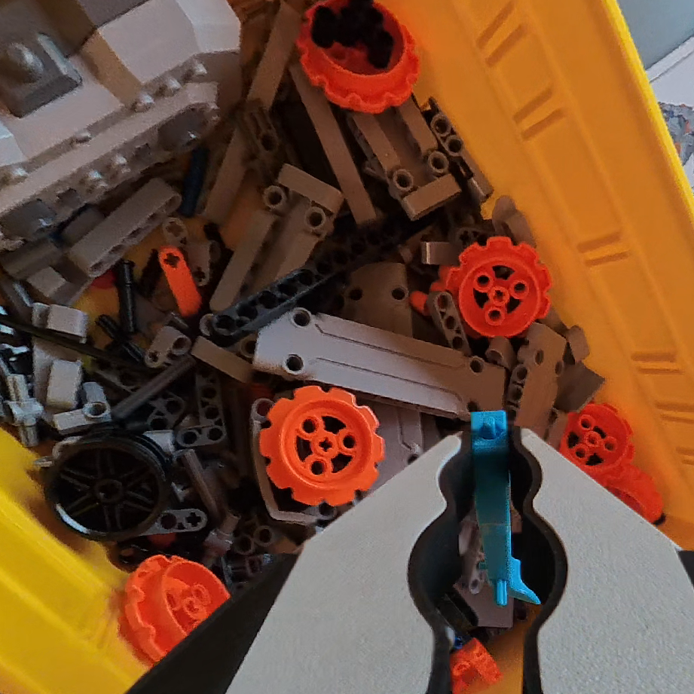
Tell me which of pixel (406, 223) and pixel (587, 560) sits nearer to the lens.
Pixel (587, 560)

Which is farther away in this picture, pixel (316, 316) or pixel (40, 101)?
Pixel (316, 316)

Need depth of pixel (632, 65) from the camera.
6.6 inches

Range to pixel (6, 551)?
6.8 inches

